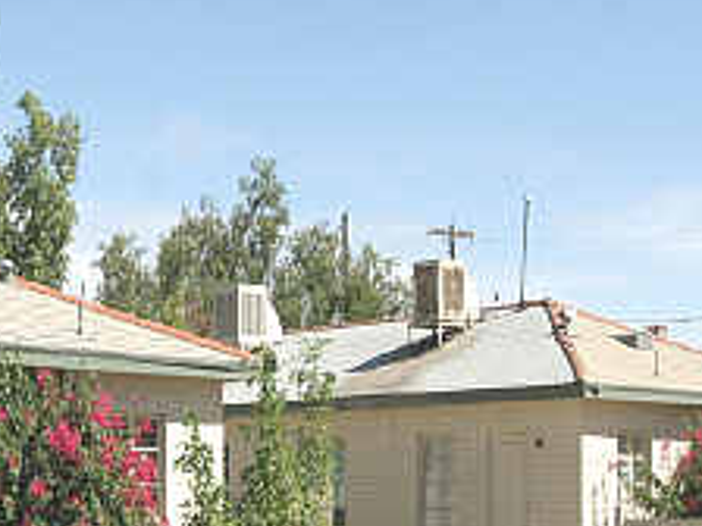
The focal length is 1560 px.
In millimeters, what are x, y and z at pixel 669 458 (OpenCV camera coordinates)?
(4174, 2592, 20887)

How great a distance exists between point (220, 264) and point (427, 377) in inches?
1376

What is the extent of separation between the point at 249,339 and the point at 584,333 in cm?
512

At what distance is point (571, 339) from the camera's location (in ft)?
70.7

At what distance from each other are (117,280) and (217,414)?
131 feet

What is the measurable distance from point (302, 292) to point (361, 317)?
341 cm

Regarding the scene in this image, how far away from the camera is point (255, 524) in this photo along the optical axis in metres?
11.5

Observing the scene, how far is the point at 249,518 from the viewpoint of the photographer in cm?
1156

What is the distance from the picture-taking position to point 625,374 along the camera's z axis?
67.7 ft

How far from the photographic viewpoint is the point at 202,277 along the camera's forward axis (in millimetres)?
56039

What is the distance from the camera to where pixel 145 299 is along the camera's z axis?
55364 millimetres

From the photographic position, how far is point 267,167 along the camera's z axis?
5772 cm

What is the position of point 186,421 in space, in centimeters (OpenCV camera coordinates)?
(-168, 162, 1588)

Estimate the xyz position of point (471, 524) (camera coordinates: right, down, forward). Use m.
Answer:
(1.61, 3.49, 20.86)

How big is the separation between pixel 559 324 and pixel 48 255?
22855 mm

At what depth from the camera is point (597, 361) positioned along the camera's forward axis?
68.1 feet

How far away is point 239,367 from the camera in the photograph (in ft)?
51.8
